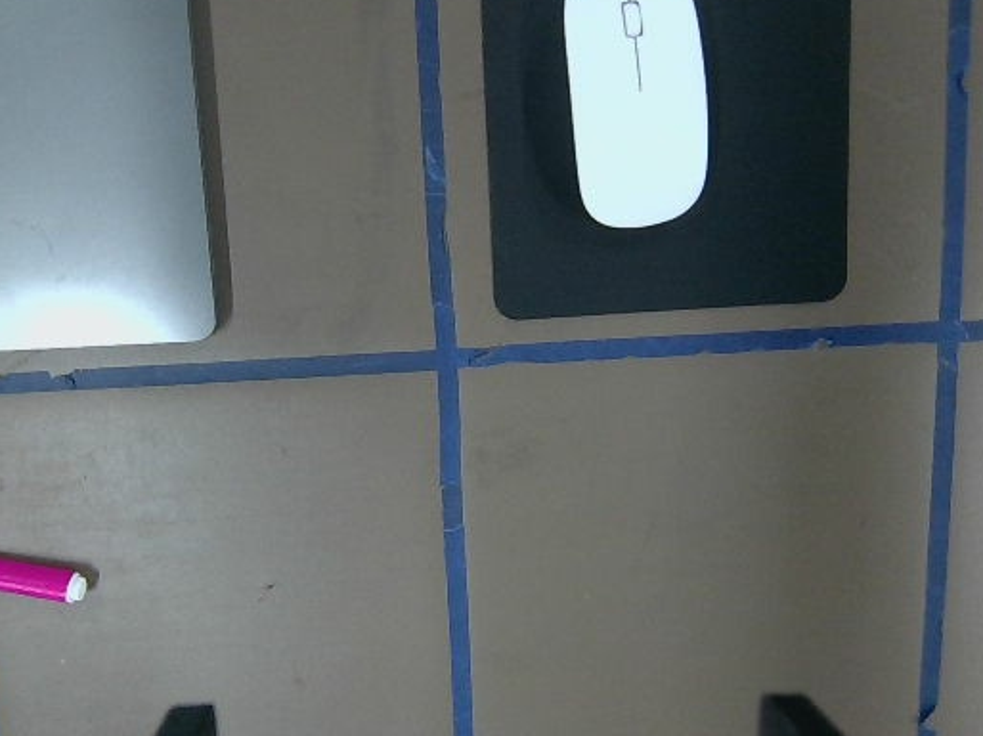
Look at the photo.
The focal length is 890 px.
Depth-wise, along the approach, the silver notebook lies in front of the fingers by twenty-six centimetres.
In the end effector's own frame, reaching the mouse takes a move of eight centimetres to the right, seventeen centimetres up and twenty-four centimetres forward.
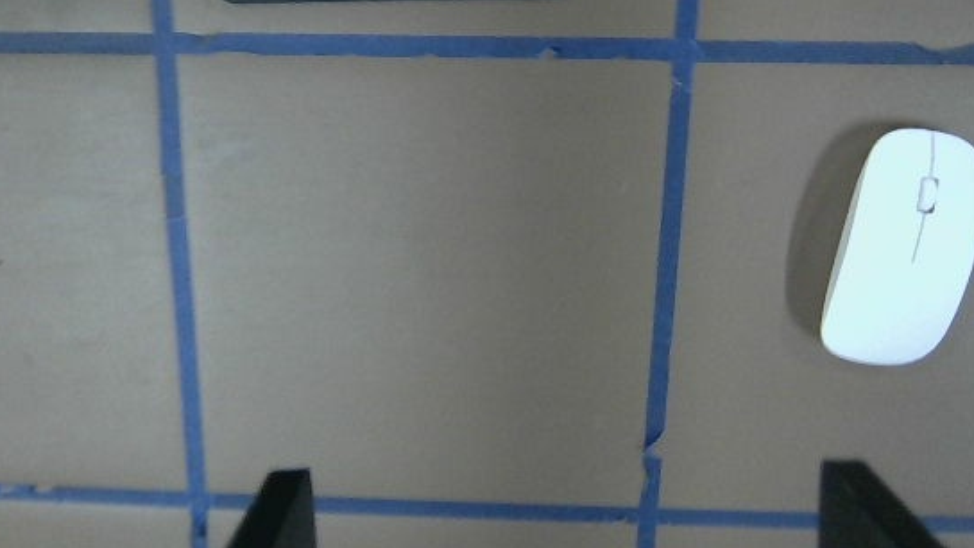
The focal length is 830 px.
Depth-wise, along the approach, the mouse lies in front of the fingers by twenty-one centimetres.
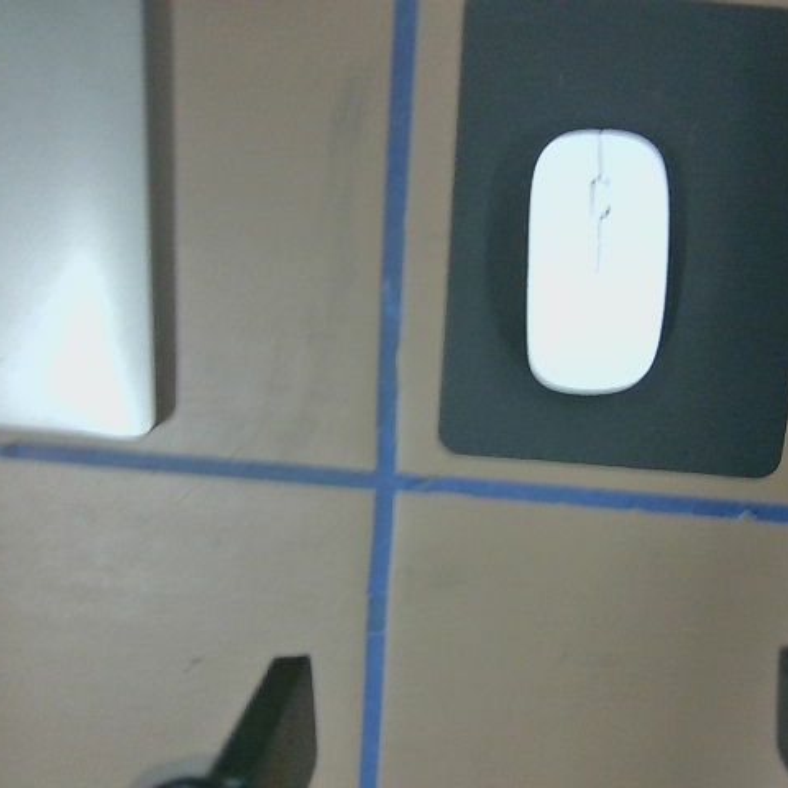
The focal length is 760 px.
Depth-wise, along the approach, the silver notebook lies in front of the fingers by eighteen centimetres.
